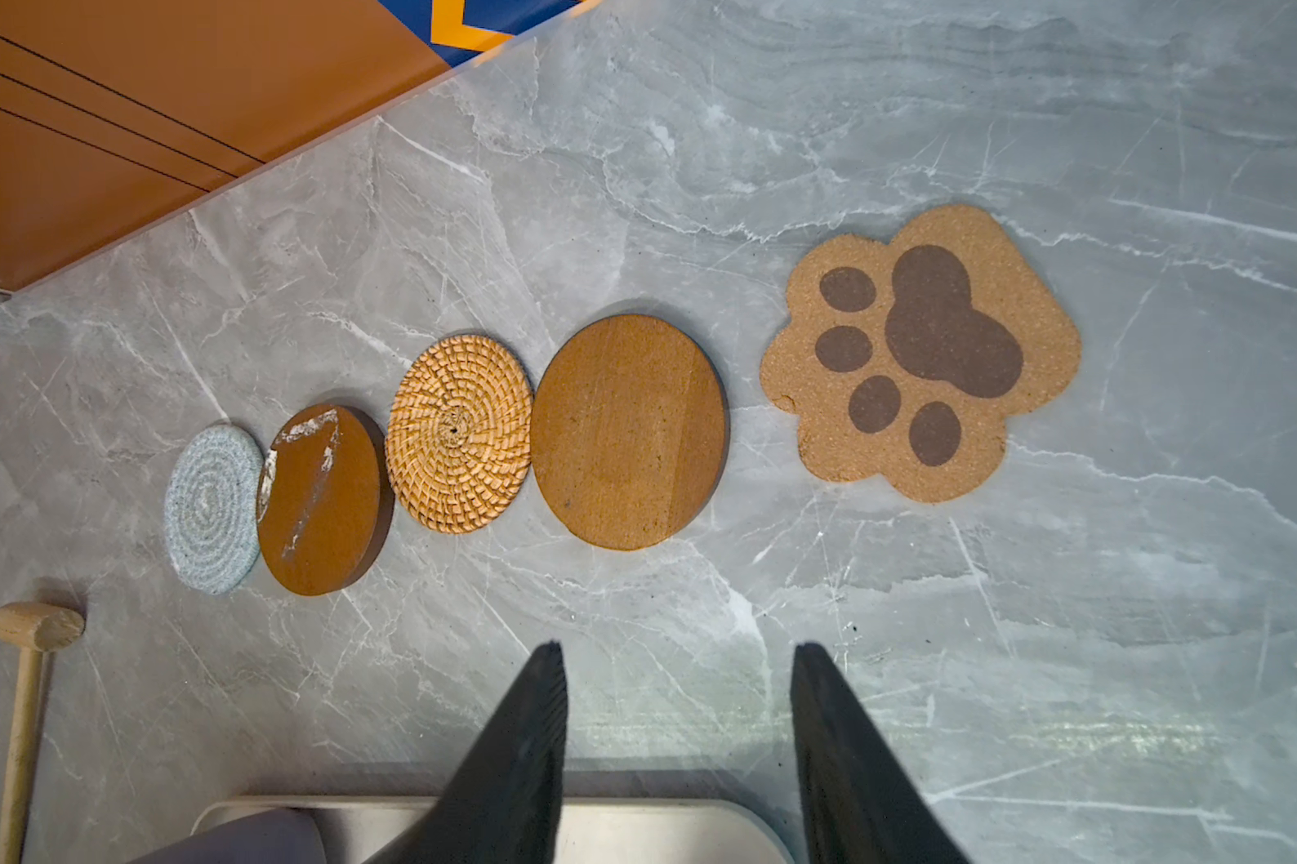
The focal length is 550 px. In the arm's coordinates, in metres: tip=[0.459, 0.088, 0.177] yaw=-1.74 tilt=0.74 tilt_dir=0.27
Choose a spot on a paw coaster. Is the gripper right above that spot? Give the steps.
Paw coaster: pixel (932, 341)
Where the gripper would land: (824, 556)
Offset right in the image ≈ 0.050 m
Offset up in the image ≈ 0.086 m
Image right, in the arm's axes = (cos(yaw), sin(yaw)) = (cos(-1.74), sin(-1.74)) = (-0.168, -0.986)
Image up, in the arm's axes = (-sin(yaw), cos(yaw)) = (0.986, -0.168)
Move = offset right · image right + offset up · image up = 0.050 · (-0.168, -0.986) + 0.086 · (0.986, -0.168) = (0.076, -0.064) m
Goal = tip + move = (0.459, 0.088) + (0.076, -0.064) = (0.535, 0.024) m
Distance to move = √(0.076² + (-0.064)²) = 0.099 m
Lined up (within 0.02 m)? 0.099 ≥ 0.02, so no
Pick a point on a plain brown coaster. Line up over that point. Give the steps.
Plain brown coaster: pixel (627, 406)
Where the gripper would land: (824, 556)
Offset right in the image ≈ -0.093 m
Offset up in the image ≈ 0.064 m
Image right, in the arm's axes = (cos(yaw), sin(yaw)) = (cos(-1.74), sin(-1.74)) = (-0.168, -0.986)
Image up, in the arm's axes = (-sin(yaw), cos(yaw)) = (0.986, -0.168)
Move = offset right · image right + offset up · image up = -0.093 · (-0.168, -0.986) + 0.064 · (0.986, -0.168) = (0.079, 0.081) m
Goal = tip + move = (0.459, 0.088) + (0.079, 0.081) = (0.538, 0.169) m
Distance to move = √(0.079² + 0.081²) = 0.113 m
Already lined up (within 0.02 m)? 0.113 ≥ 0.02, so no
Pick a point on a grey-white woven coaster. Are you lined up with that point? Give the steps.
Grey-white woven coaster: pixel (208, 511)
Where the gripper would land: (824, 556)
Offset right in the image ≈ -0.420 m
Offset up in the image ≈ 0.006 m
Image right, in the arm's axes = (cos(yaw), sin(yaw)) = (cos(-1.74), sin(-1.74)) = (-0.168, -0.986)
Image up, in the arm's axes = (-sin(yaw), cos(yaw)) = (0.986, -0.168)
Move = offset right · image right + offset up · image up = -0.420 · (-0.168, -0.986) + 0.006 · (0.986, -0.168) = (0.076, 0.413) m
Goal = tip + move = (0.459, 0.088) + (0.076, 0.413) = (0.535, 0.501) m
Distance to move = √(0.076² + 0.413²) = 0.420 m
Lined up (within 0.02 m)? 0.420 ≥ 0.02, so no
